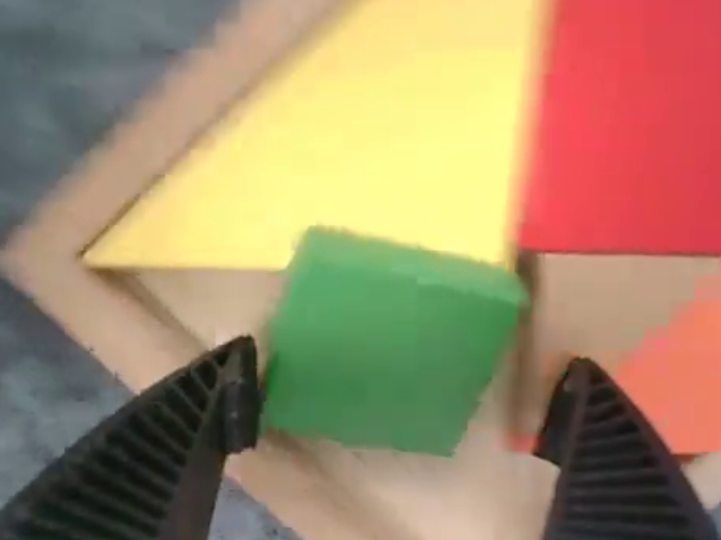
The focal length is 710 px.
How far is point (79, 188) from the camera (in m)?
0.113
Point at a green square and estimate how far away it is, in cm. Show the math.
Location: (386, 347)
Endpoints: (270, 323), (494, 370)
Apparent span = √((494 − 270)² + (370 − 323)²) = 229 px
True span ≈ 3.7 cm
Depth = focal length × true span / apparent span = 710 × 3.7 / 229 = 11.5 cm
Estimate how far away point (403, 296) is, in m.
0.112
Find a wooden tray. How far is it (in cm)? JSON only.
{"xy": [151, 155], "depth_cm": 11.2}
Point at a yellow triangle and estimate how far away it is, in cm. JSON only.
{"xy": [386, 126], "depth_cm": 11.4}
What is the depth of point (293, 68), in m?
0.112
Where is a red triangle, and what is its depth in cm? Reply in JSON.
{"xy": [654, 93], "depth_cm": 11.1}
